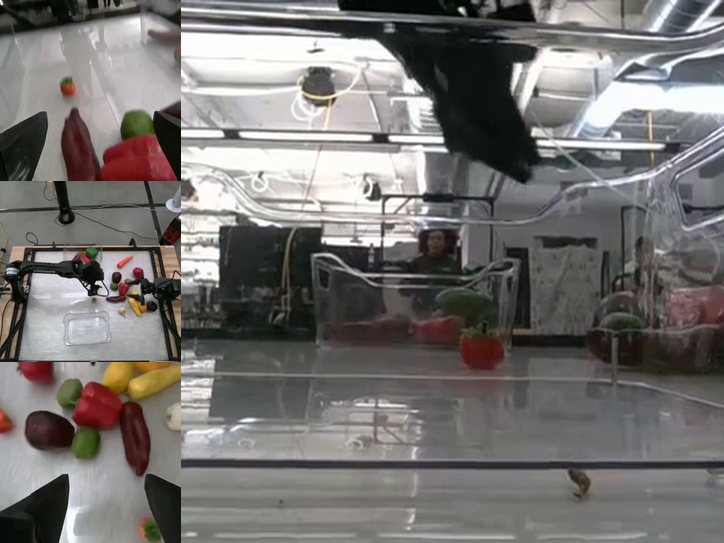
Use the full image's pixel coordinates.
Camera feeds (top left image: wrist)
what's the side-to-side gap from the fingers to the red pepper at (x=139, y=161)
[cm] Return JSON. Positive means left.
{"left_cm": -4.1}
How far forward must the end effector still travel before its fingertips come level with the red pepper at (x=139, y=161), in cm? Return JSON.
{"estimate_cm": 2.6}
